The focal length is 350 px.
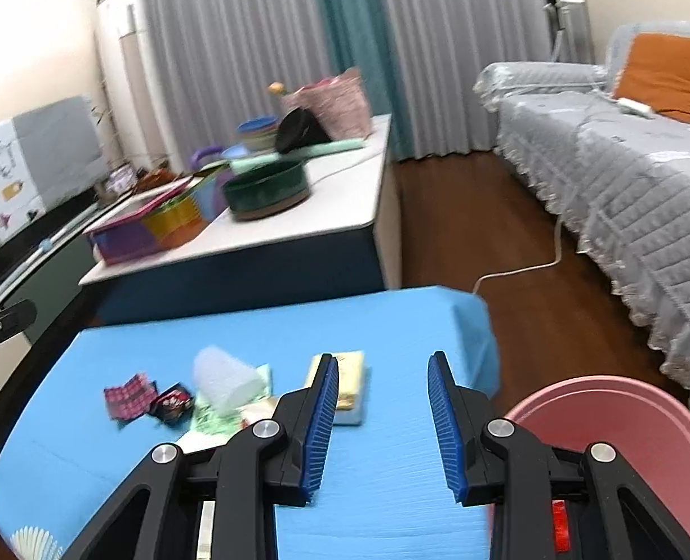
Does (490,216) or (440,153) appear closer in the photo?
(490,216)

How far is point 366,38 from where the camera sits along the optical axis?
5.531 feet

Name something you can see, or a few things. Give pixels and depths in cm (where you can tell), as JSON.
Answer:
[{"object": "white cable", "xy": [525, 269]}, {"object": "yellow box", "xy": [351, 387], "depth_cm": 29.7}, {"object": "pink bin", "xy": [636, 451], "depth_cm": 24.9}]

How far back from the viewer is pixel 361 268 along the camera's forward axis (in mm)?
439

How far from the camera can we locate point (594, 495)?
0.158 feet

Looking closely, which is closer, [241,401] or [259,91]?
[241,401]

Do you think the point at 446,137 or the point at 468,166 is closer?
the point at 468,166

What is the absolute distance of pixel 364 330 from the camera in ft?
1.295

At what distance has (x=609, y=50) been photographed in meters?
1.077

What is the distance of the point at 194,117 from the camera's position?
6.896 feet

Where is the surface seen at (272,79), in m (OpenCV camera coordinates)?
(-0.500, -1.285, 1.934)

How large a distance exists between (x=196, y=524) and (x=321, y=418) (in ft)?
0.154

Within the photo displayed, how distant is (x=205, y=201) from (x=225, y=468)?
0.564 m

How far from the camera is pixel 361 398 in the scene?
1.003 ft

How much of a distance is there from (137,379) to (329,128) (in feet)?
2.491

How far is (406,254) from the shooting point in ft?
3.813

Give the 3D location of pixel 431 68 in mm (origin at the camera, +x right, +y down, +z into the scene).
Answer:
(493, -1300, 1782)

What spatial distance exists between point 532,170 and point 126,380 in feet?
4.417
